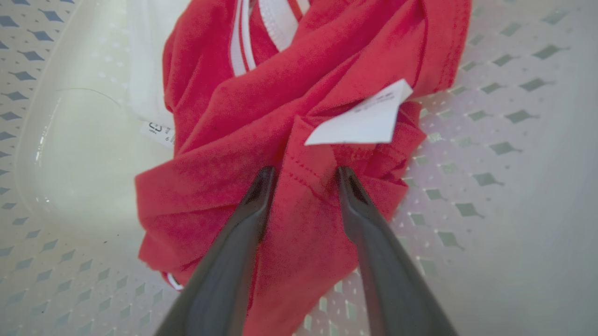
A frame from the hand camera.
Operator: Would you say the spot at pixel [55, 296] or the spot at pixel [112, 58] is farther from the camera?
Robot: The spot at pixel [112, 58].
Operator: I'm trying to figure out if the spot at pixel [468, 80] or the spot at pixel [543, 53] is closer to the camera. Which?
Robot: The spot at pixel [543, 53].
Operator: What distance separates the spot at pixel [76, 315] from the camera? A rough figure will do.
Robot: 110 mm.
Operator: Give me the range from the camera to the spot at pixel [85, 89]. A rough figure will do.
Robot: 140 mm.
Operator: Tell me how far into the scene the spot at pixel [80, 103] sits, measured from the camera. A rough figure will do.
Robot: 140 mm.
